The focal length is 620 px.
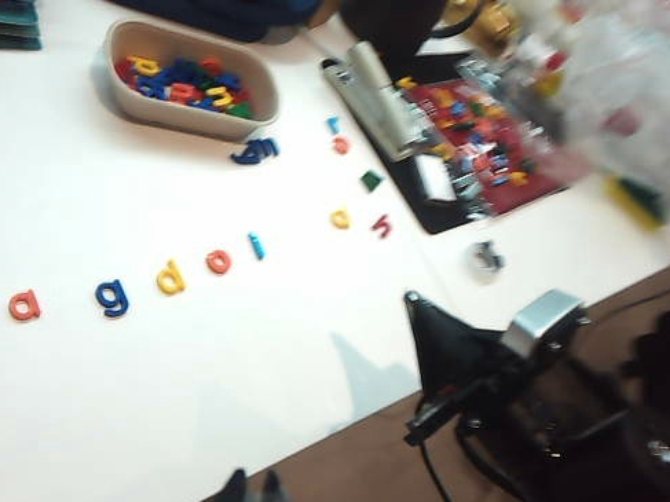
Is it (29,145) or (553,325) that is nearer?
(553,325)

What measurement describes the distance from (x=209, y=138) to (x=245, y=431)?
321 millimetres

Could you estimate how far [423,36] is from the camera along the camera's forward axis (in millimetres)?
945

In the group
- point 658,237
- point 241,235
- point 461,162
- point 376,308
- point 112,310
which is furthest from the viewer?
point 658,237

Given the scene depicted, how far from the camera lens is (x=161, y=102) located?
0.613 m

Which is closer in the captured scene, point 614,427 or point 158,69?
point 614,427

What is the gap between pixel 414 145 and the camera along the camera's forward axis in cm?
83.8

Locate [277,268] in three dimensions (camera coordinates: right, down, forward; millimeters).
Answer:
(-60, 18, 641)

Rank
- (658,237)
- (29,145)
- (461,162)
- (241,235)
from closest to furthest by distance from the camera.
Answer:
(29,145) < (241,235) < (461,162) < (658,237)

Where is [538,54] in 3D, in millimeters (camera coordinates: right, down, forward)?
(358, -347, 1113)

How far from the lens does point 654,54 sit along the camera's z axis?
1008 millimetres

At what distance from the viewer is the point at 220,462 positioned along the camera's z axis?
51.5cm

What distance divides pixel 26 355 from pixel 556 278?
67.4 centimetres

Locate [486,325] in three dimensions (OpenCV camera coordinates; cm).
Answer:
(18.1, 8.9, 75.7)

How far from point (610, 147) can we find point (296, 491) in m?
0.912

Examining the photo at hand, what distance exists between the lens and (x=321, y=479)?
1.374m

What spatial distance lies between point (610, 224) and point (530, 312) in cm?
66.6

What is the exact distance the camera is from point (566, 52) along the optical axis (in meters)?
1.088

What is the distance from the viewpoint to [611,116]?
1.041m

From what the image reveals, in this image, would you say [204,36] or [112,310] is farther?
[204,36]

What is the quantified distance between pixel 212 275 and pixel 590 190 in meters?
0.709

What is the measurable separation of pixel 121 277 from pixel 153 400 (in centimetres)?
11.5

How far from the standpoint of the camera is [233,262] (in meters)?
0.618
